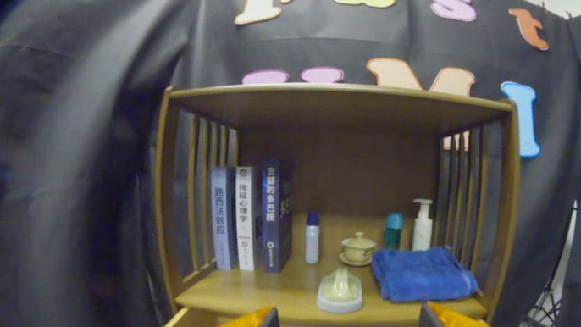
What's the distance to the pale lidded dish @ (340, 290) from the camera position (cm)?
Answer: I'd estimate 38.1 centimeters.
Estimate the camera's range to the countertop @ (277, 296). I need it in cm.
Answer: Roughly 43.4 centimeters from the viewpoint.
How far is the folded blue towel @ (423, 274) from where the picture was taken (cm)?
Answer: About 38.9 centimeters from the camera.
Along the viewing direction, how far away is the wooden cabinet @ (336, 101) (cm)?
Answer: Estimated at 44.6 centimeters.
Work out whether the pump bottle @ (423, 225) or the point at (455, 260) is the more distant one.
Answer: the pump bottle @ (423, 225)
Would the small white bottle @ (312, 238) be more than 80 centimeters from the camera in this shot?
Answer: No.
